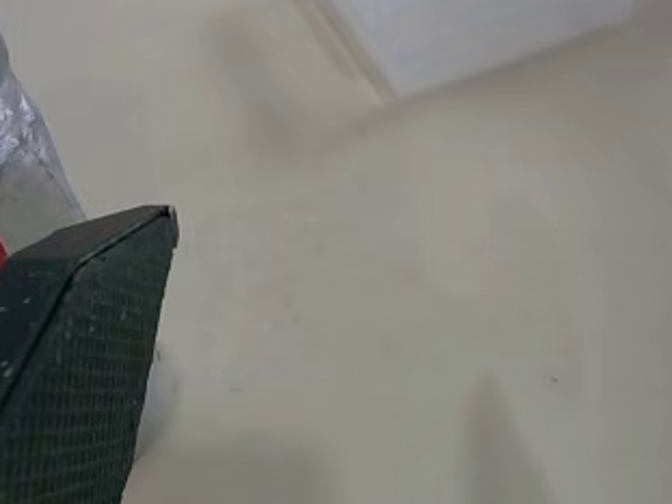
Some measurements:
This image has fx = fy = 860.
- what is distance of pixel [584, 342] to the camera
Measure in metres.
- The estimated depth of pixel [584, 342] from the camera is 0.193 m.
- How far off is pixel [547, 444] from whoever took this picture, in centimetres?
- Seen from the camera, pixel [547, 444] lies at a depth of 17.8 cm.
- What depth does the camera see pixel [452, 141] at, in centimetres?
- Seen from the camera, pixel [452, 141] lies at a depth of 24.6 cm.
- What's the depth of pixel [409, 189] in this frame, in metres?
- The estimated depth of pixel [409, 189] from the camera is 0.236 m.
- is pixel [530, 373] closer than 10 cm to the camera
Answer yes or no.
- no
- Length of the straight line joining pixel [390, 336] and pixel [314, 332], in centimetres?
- Pixel [390, 336] and pixel [314, 332] sit about 1.8 cm from each other.
